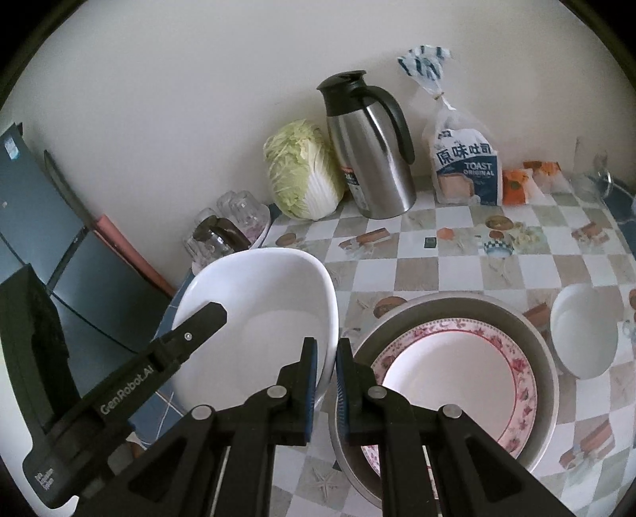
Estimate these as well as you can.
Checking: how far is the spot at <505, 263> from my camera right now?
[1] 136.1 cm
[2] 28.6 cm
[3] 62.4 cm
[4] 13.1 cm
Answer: 2
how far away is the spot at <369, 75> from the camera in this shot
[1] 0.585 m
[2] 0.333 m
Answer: 2
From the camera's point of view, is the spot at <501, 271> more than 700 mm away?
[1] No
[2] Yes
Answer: 1
